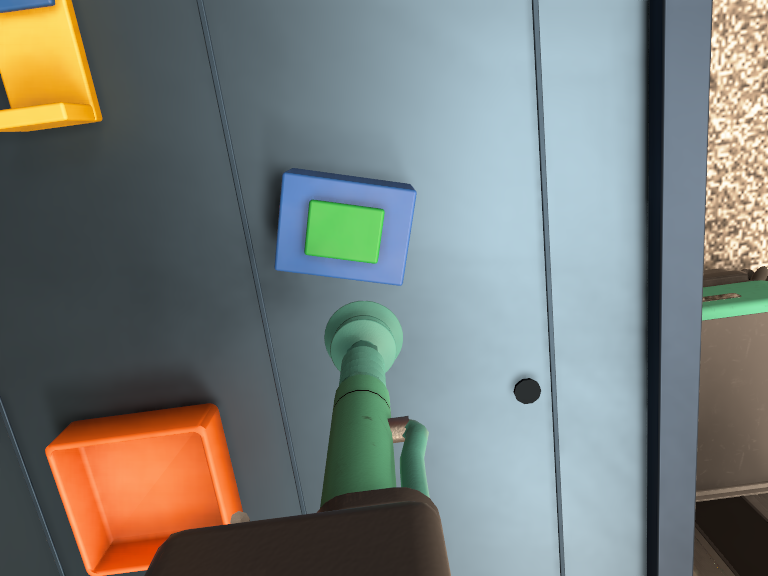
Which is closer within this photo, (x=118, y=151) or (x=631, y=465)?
(x=118, y=151)

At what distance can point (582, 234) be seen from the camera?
377 millimetres

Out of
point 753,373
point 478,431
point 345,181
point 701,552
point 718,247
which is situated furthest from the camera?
point 718,247

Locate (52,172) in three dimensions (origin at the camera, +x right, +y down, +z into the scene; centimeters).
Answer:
(-21.4, -7.5, 35.5)

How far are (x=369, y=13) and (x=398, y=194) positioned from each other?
113 mm

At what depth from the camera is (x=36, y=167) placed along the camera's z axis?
35.4 centimetres

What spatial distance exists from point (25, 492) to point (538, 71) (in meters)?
0.478

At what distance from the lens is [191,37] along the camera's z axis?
33.6 centimetres

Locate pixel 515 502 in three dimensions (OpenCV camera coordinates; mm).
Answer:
(104, 170, 436)

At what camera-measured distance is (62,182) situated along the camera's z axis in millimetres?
357

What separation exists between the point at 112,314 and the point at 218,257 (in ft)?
0.283

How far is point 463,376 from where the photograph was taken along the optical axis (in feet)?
1.325

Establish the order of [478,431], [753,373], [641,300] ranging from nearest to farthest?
[641,300], [478,431], [753,373]

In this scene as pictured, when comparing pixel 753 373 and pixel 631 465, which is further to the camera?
pixel 753 373

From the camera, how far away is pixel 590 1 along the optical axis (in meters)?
0.336

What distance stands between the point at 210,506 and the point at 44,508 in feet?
0.427

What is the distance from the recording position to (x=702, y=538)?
965mm

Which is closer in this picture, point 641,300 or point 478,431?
point 641,300

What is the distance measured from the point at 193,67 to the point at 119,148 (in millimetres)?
71

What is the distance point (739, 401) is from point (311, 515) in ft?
3.859

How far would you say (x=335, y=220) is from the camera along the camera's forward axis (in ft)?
1.063

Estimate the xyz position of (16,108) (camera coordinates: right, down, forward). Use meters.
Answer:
(-0.202, -0.099, 0.303)

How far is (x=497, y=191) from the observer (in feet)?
1.204
